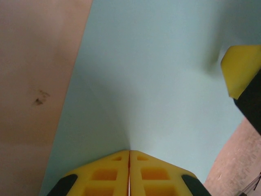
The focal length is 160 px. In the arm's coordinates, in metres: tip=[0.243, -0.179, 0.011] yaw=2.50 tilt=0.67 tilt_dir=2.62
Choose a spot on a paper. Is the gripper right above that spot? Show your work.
Paper: at (155, 82)
Spot straight below the gripper: (127, 156)
Gap right in the picture ≈ 0.020 m
Gap up in the picture ≈ 0.042 m
Picture right, in the arm's axes = (cos(yaw), sin(yaw)) = (cos(2.50), sin(2.50)) = (-0.801, 0.598)
Picture up, in the arm's axes = (-sin(yaw), cos(yaw)) = (-0.598, -0.801)
Move = gap right × picture right + gap up × picture up = 0.020 × (-0.801, 0.598) + 0.042 × (-0.598, -0.801) = (-0.041, -0.022) m
Goal = tip + move = (0.243, -0.179) + (-0.041, -0.022) = (0.202, -0.201) m
Distance to move = √((-0.041)² + (-0.022)²) = 0.047 m
Lined up (within 0.02 m)? 0.047 ≥ 0.02, so no
